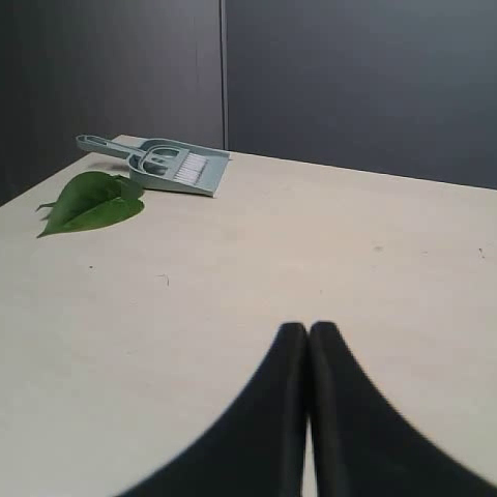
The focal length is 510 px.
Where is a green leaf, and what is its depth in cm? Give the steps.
Pixel: (97, 199)
Edges: (53, 206), (142, 193)
Apparent size = sqrt((142 - 53)^2 + (206 - 193)^2) = 90 px
Actual size: about 9.4 cm
Distance = focal length * actual size / apparent size = 510 * 9.4 / 90 = 53.3 cm
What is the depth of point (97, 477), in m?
0.291
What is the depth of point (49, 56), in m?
1.068
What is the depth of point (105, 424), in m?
0.322
